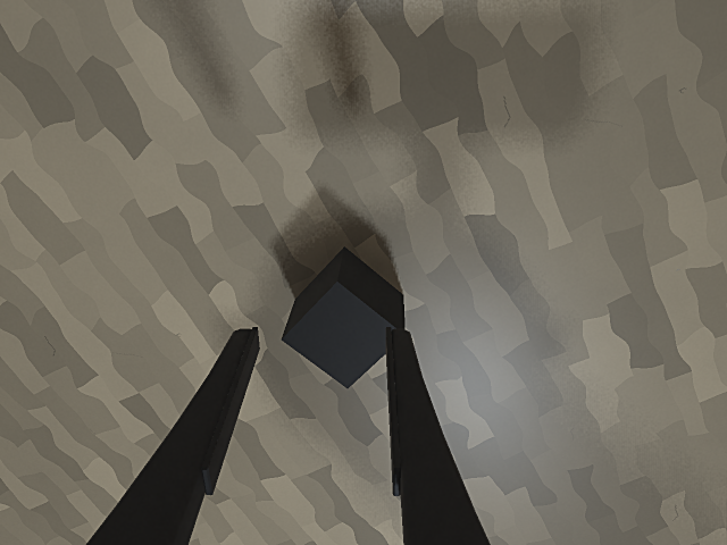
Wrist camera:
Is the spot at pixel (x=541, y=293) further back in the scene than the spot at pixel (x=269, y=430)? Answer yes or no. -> no
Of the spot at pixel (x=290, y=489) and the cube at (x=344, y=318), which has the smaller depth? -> the cube at (x=344, y=318)
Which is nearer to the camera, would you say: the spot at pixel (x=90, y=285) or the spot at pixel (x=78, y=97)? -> the spot at pixel (x=78, y=97)
